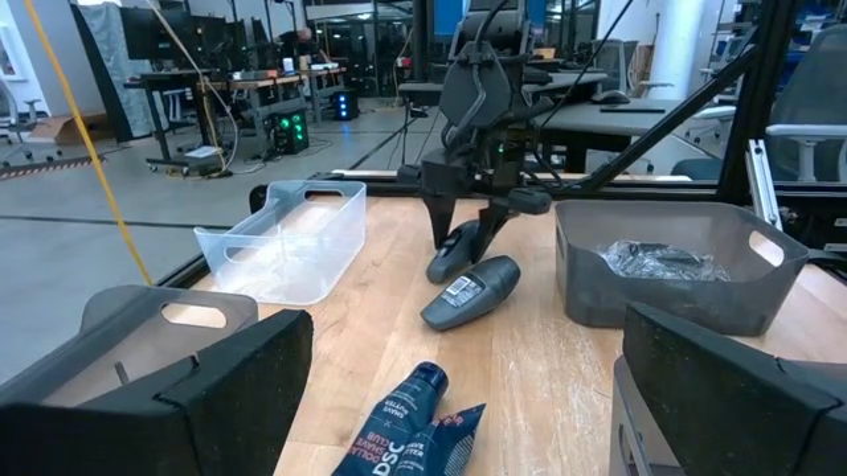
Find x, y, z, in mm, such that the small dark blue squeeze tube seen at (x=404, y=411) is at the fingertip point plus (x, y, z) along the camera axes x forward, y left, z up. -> [173, 25, -93]
